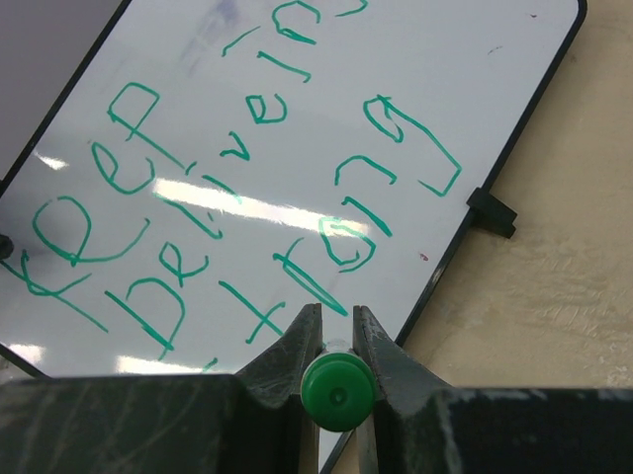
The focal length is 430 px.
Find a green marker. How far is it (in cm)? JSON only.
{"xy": [338, 379], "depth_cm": 7.6}
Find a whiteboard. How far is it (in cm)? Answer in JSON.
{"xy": [257, 162], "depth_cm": 29.1}
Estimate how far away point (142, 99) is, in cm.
30.3
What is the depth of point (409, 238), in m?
0.278
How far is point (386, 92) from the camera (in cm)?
29.1
